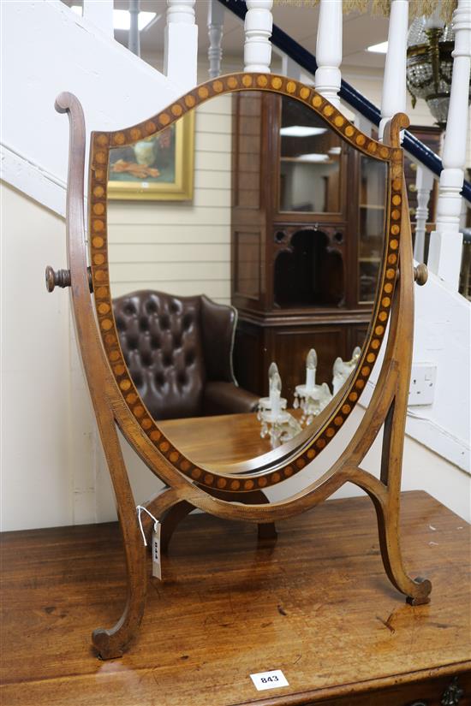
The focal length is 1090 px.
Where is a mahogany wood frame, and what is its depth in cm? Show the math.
Location: (291, 454)
Edges: (201, 86), (261, 523)
Apparent span = √((261 - 201)² + (523 - 86)²) = 441 px
True span ≈ 64.3 cm
Distance from the camera = focal length · true span / apparent span = 1090 · 64.3 / 441 = 158.9 cm
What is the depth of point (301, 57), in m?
2.046
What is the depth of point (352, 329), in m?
1.682
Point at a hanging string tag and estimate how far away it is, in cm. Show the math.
Location: (154, 542)
Edges: (141, 505), (160, 580)
Apparent span = √((160 - 141)² + (580 - 505)²) = 77 px
True span ≈ 10.8 cm
Distance from the camera = focal length · true span / apparent span = 1090 · 10.8 / 77 = 152.9 cm
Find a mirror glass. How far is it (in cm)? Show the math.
Location: (243, 270)
Edges: (225, 463), (259, 93)
Apparent span = √((259 - 225)² + (463 - 93)²) = 372 px
True span ≈ 57.2 cm
Distance from the camera = focal length · true span / apparent span = 1090 · 57.2 / 372 = 167.6 cm
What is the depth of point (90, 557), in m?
1.722
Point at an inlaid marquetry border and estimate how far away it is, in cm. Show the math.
Location: (105, 292)
Edges: (239, 490), (246, 73)
Apparent span = √((246 - 239)² + (490 - 73)²) = 417 px
True span ≈ 59.7 cm
Distance from the camera = focal length · true span / apparent span = 1090 · 59.7 / 417 = 156.1 cm
